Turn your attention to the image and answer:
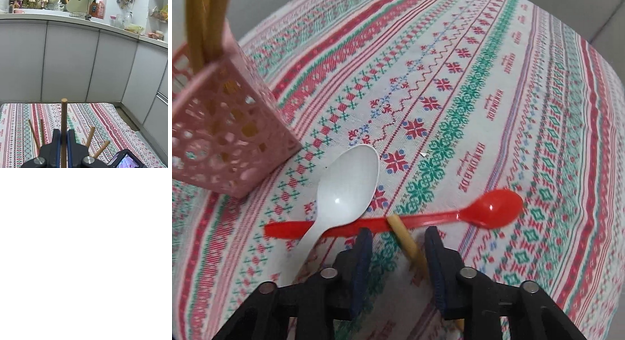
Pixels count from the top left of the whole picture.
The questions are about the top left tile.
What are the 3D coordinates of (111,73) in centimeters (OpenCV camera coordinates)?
(24.5, -9.5, 121.0)

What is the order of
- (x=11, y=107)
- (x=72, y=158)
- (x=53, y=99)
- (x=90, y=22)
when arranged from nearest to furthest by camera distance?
(x=72, y=158) < (x=11, y=107) < (x=90, y=22) < (x=53, y=99)

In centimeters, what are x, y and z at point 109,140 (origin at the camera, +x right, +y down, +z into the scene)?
(10.6, 21.8, 51.0)

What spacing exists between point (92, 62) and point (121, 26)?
796mm

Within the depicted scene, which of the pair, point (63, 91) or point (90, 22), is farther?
point (63, 91)

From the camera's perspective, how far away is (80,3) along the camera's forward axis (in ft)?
4.006

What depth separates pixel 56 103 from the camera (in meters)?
1.129

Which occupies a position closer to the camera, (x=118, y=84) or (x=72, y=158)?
(x=72, y=158)

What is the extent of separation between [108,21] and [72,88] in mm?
1040

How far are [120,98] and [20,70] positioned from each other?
3.214ft

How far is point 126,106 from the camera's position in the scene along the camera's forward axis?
4.299 feet

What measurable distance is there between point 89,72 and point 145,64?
49.5 centimetres

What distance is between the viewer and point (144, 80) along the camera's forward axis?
1.098 meters

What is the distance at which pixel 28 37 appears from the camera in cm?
84.6

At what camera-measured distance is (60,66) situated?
3.344ft

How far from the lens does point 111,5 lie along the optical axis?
153.9 cm

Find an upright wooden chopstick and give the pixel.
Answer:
[63, 114]

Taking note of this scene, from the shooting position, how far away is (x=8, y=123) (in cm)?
47.1
